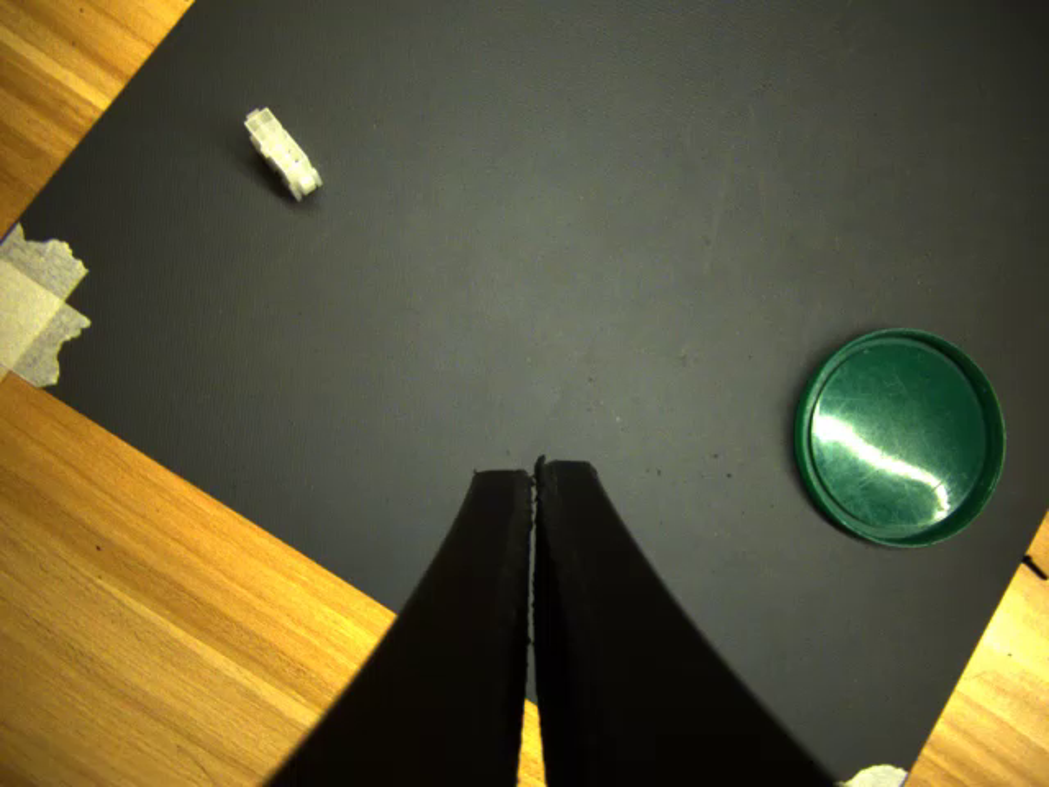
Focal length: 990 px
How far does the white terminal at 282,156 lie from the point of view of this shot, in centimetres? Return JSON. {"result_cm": 34.1}
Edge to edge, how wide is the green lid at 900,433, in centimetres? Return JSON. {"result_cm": 7.8}
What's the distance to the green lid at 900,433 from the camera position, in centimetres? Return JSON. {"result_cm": 38.1}
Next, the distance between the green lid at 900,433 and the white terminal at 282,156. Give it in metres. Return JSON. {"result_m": 0.248}
